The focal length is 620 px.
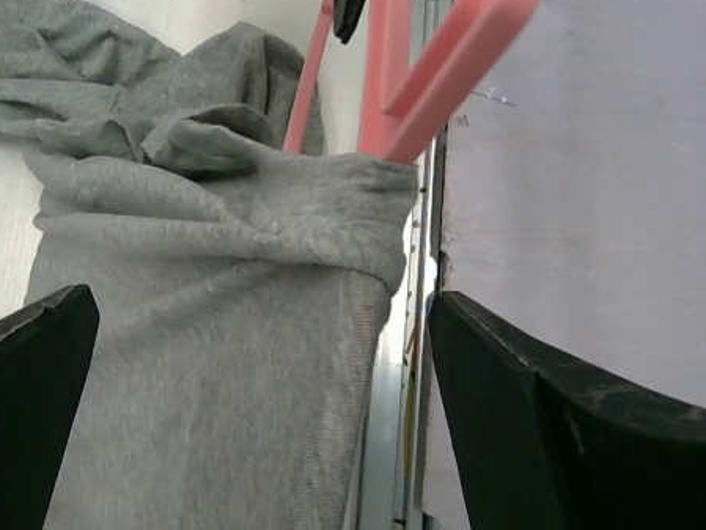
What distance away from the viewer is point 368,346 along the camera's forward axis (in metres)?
0.143

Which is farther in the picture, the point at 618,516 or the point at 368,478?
the point at 368,478

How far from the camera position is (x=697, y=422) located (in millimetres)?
77

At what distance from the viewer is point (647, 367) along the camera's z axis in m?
0.419

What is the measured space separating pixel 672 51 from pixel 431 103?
41.5 centimetres

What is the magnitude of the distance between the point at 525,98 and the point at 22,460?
39.7 cm

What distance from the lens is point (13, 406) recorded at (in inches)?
4.05

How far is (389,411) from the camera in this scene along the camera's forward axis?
403 millimetres

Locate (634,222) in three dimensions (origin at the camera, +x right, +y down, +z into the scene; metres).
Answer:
(0.185, -0.029, 0.429)

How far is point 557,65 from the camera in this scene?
0.436m

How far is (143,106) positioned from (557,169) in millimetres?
274

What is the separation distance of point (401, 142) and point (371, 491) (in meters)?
0.322

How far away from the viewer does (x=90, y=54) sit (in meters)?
0.391

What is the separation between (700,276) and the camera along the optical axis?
1.411 feet

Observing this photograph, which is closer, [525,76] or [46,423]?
[46,423]

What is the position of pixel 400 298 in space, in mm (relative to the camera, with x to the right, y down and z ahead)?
(30, 21, 416)

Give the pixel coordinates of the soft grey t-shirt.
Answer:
[214,368]

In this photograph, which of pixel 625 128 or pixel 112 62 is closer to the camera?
pixel 112 62
